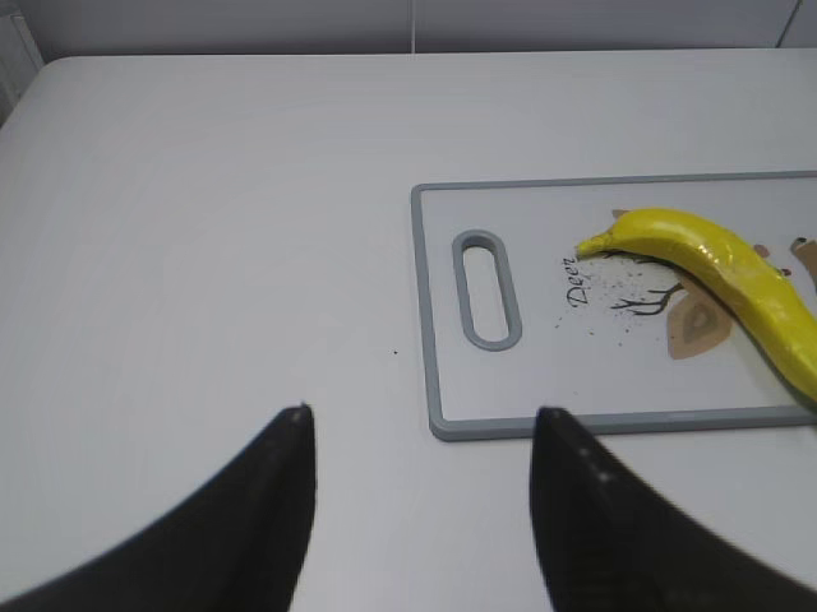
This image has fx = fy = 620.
**what's the side-to-side gap from the fingers to the slot handle seen at (488, 288)
No need to be exact. Reply in plain English.**
Estimate: 5 centimeters to the right.

**Check whether the board seen at (434, 320) sits less than 60 centimeters away from the jaw tips. Write 1 for yes and 0 for no.**
1

**Along the gripper's pointing direction, how far is the fingertip plane from the slot handle seen at (488, 288)? No need to be exact. Reply in plain English.**
Close to 33 centimeters.

